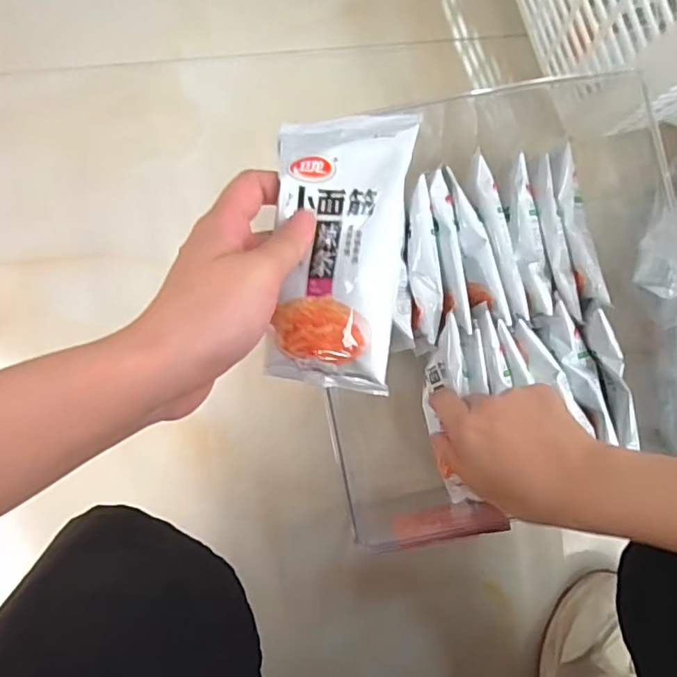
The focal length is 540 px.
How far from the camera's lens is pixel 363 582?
1.539 feet

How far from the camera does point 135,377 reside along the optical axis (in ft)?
0.681

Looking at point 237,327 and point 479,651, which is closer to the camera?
point 237,327

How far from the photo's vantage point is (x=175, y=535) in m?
0.354

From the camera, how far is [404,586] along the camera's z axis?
1.554 feet

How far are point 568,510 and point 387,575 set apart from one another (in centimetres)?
21.7

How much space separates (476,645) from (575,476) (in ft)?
0.856

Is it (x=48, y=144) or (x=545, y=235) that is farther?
(x=48, y=144)

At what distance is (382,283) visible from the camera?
261 millimetres

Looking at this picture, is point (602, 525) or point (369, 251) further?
point (602, 525)

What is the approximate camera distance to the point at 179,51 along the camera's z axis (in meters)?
0.511

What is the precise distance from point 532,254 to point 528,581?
0.935ft

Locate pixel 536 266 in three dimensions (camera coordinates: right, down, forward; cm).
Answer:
(15.4, -5.6, 42.1)

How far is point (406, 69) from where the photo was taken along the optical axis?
514 mm

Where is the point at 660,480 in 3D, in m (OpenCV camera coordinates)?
(0.166, 0.073, 0.279)

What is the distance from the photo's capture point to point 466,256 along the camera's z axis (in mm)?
428

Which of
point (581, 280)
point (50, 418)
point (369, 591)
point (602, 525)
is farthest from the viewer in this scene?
point (369, 591)

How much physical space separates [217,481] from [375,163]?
0.325m

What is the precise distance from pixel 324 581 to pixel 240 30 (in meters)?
0.511

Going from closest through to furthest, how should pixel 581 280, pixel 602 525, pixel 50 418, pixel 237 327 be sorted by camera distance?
1. pixel 50 418
2. pixel 237 327
3. pixel 602 525
4. pixel 581 280

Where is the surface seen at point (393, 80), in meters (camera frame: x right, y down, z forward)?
(0.052, -0.245, 0.514)

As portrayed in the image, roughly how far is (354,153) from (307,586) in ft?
1.191

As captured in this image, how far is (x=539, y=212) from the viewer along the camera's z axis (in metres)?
0.429
